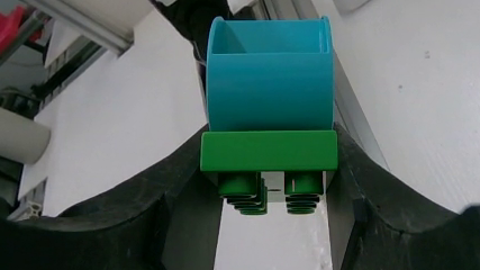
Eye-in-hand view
The small dark green plastic brick at pixel x=246, y=150 length? No need to be exact. Reply in plain English.
Answer: I'd say 3cm.
Checking: how far is the small dark green plastic brick at pixel x=246, y=150 from my camera right now? No need to be exact. Reply in plain English.
Answer: Roughly 10cm.
